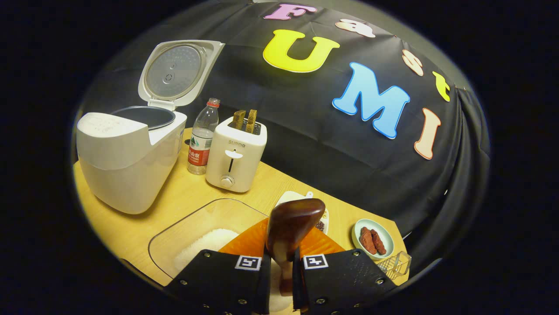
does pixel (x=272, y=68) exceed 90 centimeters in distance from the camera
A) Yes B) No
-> B
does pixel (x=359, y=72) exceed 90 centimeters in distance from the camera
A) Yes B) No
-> B
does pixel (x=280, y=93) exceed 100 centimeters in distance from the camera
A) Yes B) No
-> B
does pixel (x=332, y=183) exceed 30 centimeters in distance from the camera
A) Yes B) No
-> A
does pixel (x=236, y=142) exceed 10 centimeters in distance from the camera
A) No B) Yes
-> B
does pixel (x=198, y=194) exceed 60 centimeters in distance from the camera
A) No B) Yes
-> A
